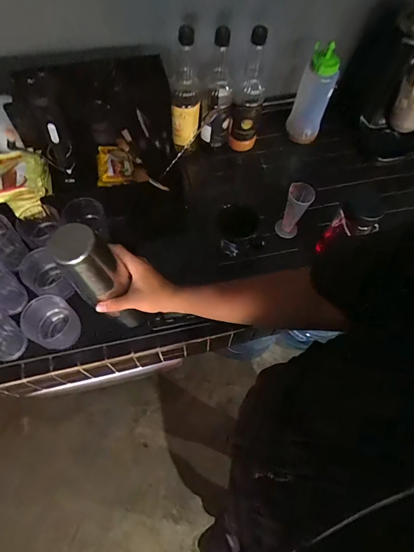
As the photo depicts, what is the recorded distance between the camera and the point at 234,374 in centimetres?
154.9

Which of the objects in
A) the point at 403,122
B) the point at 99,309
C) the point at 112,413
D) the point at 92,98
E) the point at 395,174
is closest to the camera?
the point at 99,309

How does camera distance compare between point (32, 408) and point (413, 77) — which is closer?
point (413, 77)

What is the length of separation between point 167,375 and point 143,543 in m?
0.598

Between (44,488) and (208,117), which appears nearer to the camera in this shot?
(208,117)

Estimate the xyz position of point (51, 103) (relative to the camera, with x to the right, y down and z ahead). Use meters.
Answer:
(-0.321, -0.356, 0.697)

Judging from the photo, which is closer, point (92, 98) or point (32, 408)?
point (92, 98)

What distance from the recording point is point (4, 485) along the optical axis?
1349 mm

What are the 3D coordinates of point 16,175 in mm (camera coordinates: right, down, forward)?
(-380, -200, 672)

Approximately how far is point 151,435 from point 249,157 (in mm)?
1129

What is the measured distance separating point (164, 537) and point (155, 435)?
0.343 metres

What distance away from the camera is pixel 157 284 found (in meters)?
0.539

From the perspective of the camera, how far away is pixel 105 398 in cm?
146.8

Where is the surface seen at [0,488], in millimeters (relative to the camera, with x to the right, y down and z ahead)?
(-826, 847, 1347)

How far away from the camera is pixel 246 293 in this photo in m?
0.481

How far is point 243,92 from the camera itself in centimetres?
77.4

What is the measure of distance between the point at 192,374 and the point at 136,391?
0.861 ft

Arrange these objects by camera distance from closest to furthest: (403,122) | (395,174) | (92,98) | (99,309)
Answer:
(99,309) → (92,98) → (403,122) → (395,174)

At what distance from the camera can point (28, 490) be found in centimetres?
132.3

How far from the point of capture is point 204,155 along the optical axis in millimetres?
876

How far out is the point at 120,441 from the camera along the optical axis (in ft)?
4.454

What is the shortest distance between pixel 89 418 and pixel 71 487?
24.5cm

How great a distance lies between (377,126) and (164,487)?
142.4 cm
